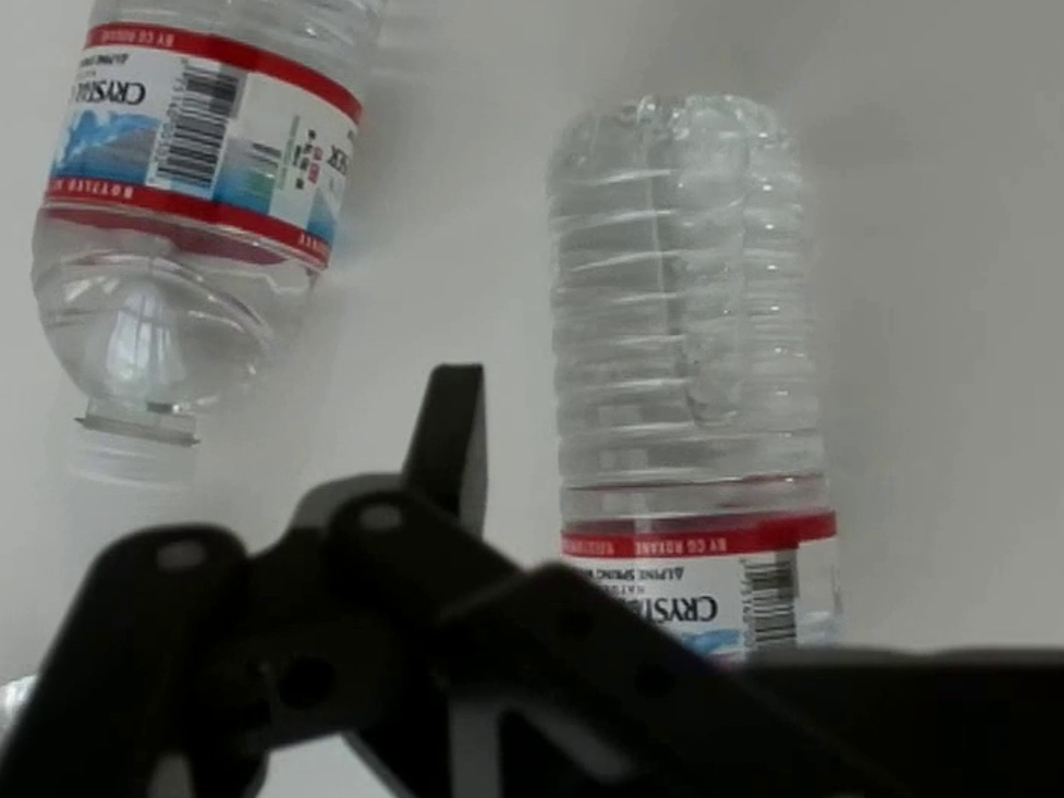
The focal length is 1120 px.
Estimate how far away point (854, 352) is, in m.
0.31
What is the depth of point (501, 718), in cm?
9.1
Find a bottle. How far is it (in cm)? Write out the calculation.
Pixel: (697, 512)
Endpoints: (557, 386), (813, 372)
Span in pixels = sqrt((813 - 557)**2 + (386 - 372)**2) = 256 px
Physical span ~ 6.0 cm
Depth = focal length * physical span / span in pixels = 1120 * 6.0 / 256 = 26.2 cm
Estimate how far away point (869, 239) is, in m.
0.32
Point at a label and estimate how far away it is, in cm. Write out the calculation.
Pixel: (210, 127)
Endpoints: (70, 105), (346, 172)
Span in pixels = sqrt((346 - 70)**2 + (172 - 105)**2) = 284 px
Physical span ~ 6.2 cm
Depth = focal length * physical span / span in pixels = 1120 * 6.2 / 284 = 24.5 cm
